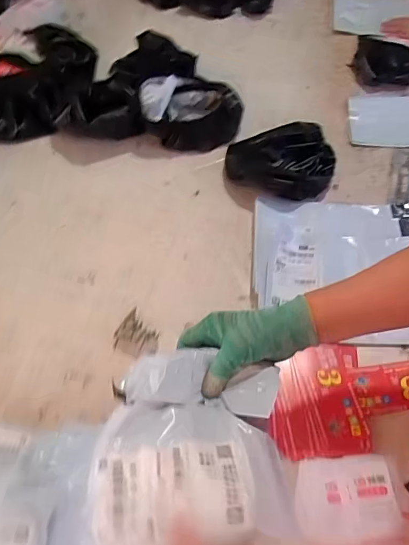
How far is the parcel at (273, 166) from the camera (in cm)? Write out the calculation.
Opposite edges: (224, 161), (336, 161)
Real span ≈ 22.0 cm
Span in pixels = 336 − 224 = 112 px
Focal length ≈ 410 px
Depth = focal length × real span ÷ span in pixels = 410 × 22.0 ÷ 112 = 80.5 cm
